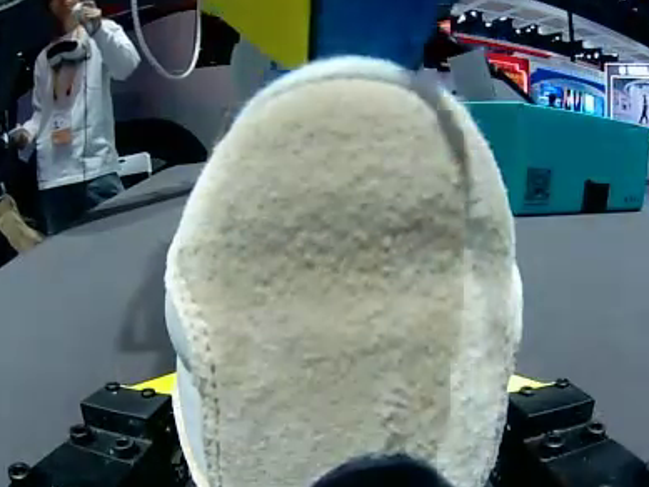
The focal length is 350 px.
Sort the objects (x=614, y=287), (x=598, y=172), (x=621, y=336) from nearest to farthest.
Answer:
(x=621, y=336)
(x=614, y=287)
(x=598, y=172)

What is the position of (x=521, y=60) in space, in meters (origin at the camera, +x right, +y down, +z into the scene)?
(3.693, -3.454, 5.271)

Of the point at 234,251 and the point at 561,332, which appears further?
the point at 561,332

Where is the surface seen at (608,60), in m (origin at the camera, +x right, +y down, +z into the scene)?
(5.803, -3.767, 4.766)

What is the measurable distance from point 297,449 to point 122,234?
1.343ft

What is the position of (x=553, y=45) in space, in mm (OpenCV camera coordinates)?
(4402, -3840, 4998)

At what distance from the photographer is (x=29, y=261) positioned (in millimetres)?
304

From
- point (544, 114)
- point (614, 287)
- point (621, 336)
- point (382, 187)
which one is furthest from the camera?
point (544, 114)

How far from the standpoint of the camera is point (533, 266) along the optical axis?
0.859ft

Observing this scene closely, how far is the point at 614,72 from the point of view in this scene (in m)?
4.39

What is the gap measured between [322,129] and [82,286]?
0.977ft

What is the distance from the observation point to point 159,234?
14.65 inches

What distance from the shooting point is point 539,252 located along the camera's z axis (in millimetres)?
287

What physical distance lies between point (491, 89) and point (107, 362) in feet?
2.88

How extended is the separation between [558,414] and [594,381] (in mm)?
113

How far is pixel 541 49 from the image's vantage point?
5.09 metres

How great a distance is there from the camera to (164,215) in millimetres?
442

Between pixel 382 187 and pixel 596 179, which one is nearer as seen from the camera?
pixel 382 187

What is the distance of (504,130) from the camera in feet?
1.27

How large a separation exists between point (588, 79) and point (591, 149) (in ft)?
23.94

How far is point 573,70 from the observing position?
4.98m

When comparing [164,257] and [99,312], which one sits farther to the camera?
[164,257]

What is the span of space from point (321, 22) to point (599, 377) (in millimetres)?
197
